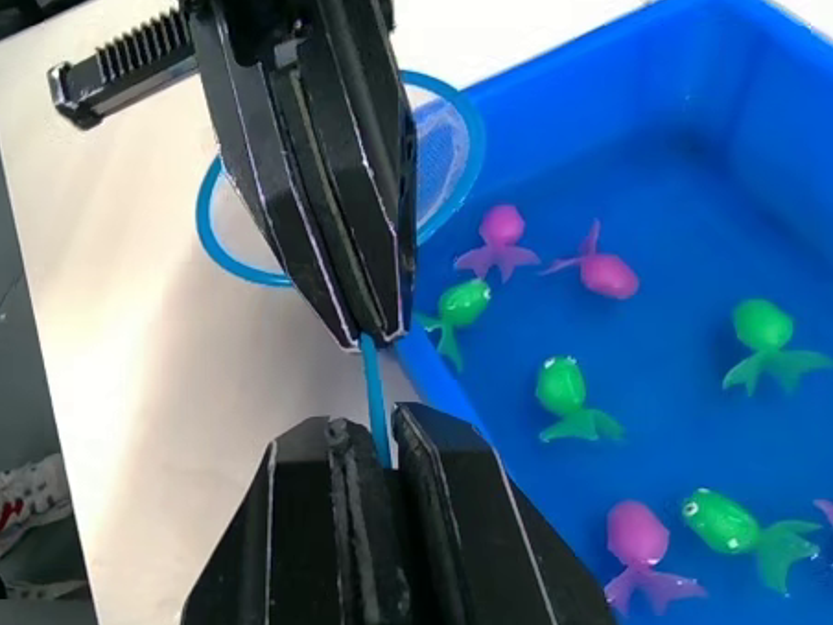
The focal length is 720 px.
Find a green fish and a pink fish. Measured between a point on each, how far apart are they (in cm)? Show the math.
Green fish: at (763, 325), depth ≈ 26.2 cm
Pink fish: at (640, 539), depth ≈ 23.1 cm
Offset in the image plane ≈ 9.3 cm
Depth offset = 26.2 - 23.1 = 3.1 cm
Distance = √(offset in the image plane² + depth offset²) = √(9.3² + 3.1²) = 9.8 cm
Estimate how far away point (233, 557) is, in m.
0.065
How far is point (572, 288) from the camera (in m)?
0.298
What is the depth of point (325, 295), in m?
0.118
